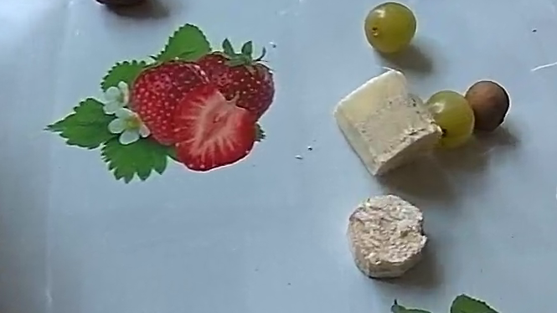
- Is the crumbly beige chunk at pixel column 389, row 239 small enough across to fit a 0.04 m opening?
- yes
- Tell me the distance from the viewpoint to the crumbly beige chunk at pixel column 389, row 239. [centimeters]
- 18.6 cm
